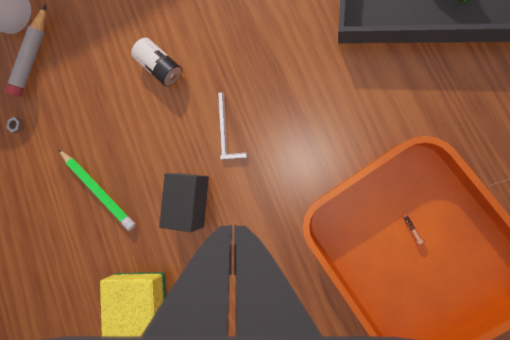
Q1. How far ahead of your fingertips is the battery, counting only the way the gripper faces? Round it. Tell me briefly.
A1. 24 cm in the pointing direction.

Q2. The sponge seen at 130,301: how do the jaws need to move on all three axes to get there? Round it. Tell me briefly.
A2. Move 10 cm left, 16 cm down and 16 cm forward.

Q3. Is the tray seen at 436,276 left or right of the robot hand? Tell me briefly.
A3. The answer is right.

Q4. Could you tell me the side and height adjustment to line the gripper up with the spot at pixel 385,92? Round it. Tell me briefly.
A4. Slide 14 cm right and 3 cm up.

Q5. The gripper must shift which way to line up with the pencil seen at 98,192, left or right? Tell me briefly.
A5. Left, as far as I can tell.

